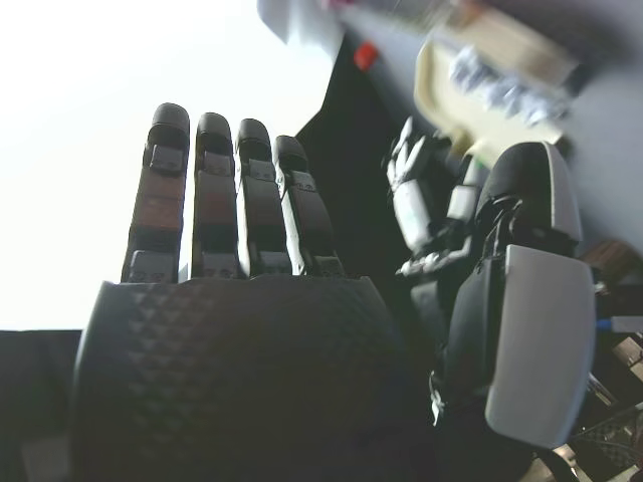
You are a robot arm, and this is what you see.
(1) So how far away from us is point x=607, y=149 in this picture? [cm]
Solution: 28.4 cm from the camera.
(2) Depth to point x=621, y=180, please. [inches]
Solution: Approximately 11.9 in.
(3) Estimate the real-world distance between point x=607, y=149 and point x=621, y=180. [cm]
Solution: Estimated: 4.3 cm.
